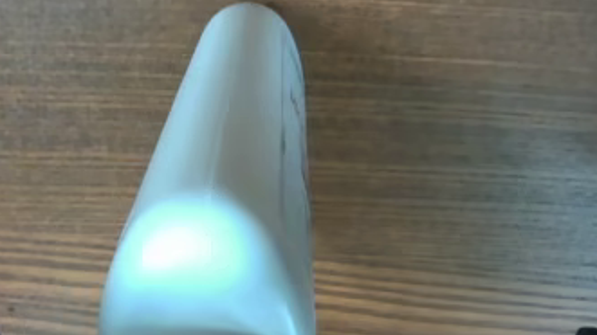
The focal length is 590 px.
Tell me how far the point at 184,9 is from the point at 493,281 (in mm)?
134

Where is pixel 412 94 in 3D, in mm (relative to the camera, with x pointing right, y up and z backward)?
(32, 21, -165)

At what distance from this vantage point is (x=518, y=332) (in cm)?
21.4

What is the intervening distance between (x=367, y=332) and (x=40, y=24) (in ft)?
0.49

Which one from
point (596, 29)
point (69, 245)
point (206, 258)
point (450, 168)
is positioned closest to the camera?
point (206, 258)

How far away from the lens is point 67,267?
7.99 inches

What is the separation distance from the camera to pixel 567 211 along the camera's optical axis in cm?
18.5

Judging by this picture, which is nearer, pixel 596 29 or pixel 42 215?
pixel 596 29

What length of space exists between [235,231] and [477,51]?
0.356ft

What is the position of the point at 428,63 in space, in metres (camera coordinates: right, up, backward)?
(0.035, 0.028, -0.160)

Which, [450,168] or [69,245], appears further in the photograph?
[69,245]

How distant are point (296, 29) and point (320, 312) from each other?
105 mm

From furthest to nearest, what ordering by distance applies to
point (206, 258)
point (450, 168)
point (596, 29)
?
point (450, 168), point (596, 29), point (206, 258)

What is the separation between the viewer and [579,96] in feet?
0.54

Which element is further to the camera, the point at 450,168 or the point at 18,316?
the point at 18,316

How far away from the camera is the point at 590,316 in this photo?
20.9 cm

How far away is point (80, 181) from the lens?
0.603ft

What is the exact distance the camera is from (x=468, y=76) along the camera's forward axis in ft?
0.53

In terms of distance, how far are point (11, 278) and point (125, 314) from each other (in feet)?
0.51

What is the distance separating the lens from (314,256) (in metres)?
0.20

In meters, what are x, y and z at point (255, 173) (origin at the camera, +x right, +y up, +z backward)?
(-0.006, -0.001, -0.083)

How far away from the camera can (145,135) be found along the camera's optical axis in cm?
17.4

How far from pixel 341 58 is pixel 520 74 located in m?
0.05
